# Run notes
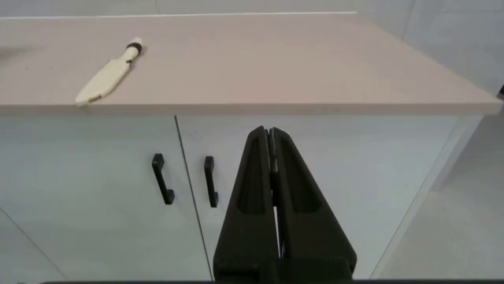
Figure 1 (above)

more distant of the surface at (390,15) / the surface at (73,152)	the surface at (390,15)
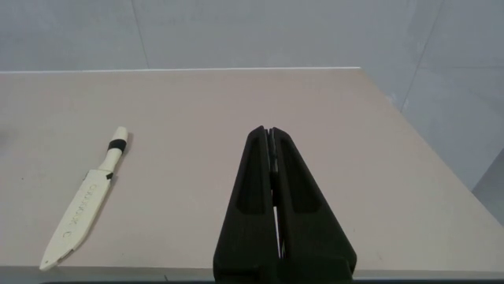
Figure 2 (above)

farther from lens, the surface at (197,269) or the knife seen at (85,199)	the knife seen at (85,199)
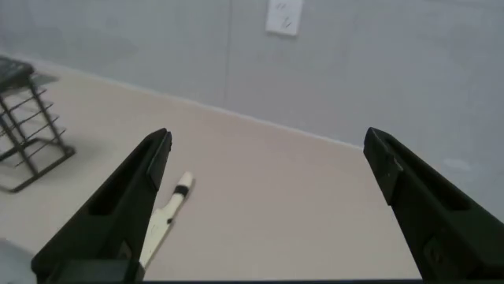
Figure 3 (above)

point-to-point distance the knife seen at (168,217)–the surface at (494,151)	734 millimeters
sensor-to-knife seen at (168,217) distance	434 millimeters
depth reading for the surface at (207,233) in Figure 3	429 millimeters
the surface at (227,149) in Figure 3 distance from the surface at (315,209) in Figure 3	219 millimeters
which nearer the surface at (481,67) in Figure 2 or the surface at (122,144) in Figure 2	the surface at (122,144) in Figure 2
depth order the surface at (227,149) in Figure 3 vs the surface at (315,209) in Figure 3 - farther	the surface at (227,149) in Figure 3
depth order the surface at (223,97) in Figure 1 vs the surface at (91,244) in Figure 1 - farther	the surface at (91,244) in Figure 1
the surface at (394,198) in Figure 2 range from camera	329 millimeters
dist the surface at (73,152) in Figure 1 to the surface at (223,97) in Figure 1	279 millimeters
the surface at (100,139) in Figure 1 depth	403 millimeters
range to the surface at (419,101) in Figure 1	332 millimeters
